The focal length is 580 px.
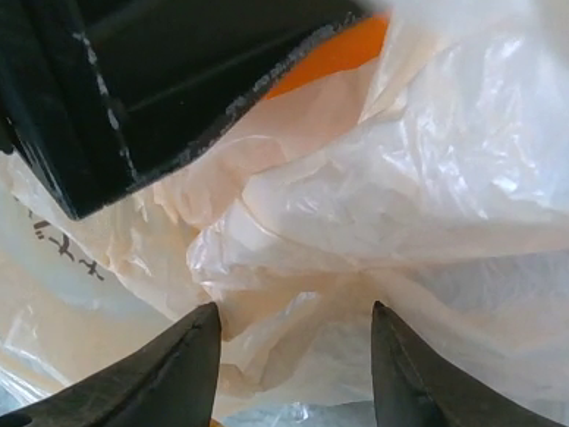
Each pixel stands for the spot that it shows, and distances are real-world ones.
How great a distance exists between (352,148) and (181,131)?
47 millimetres

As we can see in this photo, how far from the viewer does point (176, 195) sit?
0.171 m

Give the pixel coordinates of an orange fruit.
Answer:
(332, 47)

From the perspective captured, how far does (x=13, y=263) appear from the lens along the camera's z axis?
0.675 ft

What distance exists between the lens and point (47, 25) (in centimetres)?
7.2

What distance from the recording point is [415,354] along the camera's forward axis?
10.5cm

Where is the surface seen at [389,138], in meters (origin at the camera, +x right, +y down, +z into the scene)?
(0.024, -0.017, 0.129)

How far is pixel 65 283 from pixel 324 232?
0.353 feet

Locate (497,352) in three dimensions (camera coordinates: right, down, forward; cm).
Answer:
(5.6, 3.6, 14.6)

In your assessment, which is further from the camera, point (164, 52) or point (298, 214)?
point (298, 214)

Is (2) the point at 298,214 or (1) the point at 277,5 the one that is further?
(2) the point at 298,214

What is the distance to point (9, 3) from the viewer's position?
0.069 m

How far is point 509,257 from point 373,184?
48 mm

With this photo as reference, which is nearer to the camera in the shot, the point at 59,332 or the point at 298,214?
the point at 298,214

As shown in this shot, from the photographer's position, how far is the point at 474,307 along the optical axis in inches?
6.06

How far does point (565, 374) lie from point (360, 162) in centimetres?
8.0

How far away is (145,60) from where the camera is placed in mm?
95

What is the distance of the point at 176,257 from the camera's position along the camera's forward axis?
17.1cm
